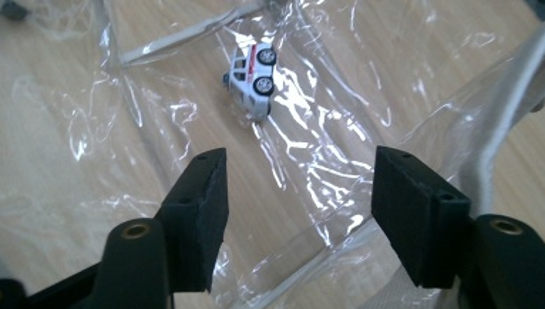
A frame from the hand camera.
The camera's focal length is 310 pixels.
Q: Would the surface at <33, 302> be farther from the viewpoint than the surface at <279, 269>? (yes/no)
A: No
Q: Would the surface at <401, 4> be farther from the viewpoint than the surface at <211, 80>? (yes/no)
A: Yes
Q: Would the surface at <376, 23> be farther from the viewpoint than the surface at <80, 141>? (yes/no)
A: Yes
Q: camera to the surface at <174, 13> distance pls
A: About 30 cm
